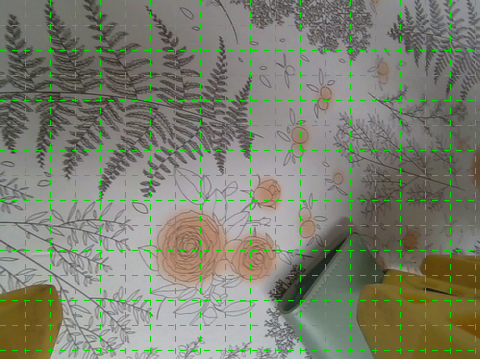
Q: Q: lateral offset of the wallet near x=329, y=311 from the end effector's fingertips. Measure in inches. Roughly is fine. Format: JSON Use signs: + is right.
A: {"right_in": 3}
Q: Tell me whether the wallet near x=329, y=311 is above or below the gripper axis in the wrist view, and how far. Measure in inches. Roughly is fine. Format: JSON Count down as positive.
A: {"down_in": 3}
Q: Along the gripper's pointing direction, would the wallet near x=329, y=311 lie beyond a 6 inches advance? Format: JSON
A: {"estimate": false}
